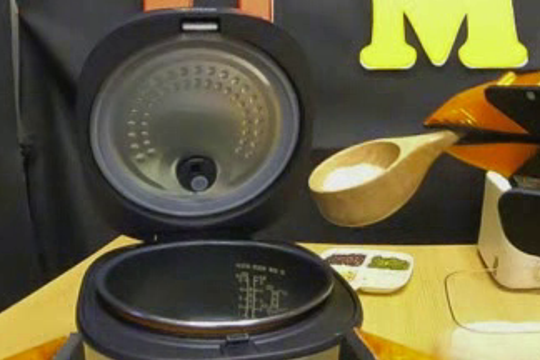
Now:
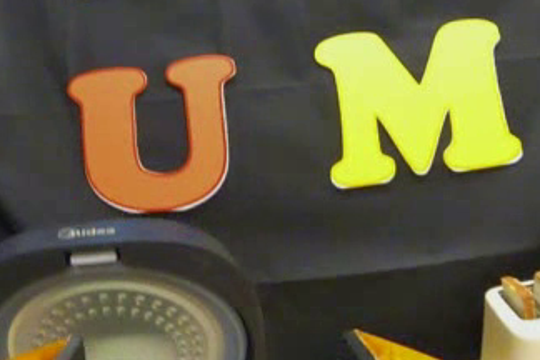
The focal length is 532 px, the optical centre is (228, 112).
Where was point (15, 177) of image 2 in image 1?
[78, 40]
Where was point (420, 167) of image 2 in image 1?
[438, 59]
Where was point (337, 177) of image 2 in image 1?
[365, 59]
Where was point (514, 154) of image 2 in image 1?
[520, 59]
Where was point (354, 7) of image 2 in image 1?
out of view
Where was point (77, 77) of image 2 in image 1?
out of view
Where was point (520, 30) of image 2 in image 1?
out of view
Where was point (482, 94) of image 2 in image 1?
[497, 5]
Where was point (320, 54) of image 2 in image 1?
out of view
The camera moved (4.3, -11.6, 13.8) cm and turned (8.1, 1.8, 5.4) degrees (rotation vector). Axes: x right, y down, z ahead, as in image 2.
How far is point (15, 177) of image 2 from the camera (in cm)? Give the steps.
Match in image 1: (78, 40)
Lens distortion: too large to triangulate
Estimated depth ≈ 93.0 cm
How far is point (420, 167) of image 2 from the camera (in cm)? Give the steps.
Match in image 1: (438, 59)
Lens distortion: too large to triangulate
Estimated depth ≈ 83.9 cm
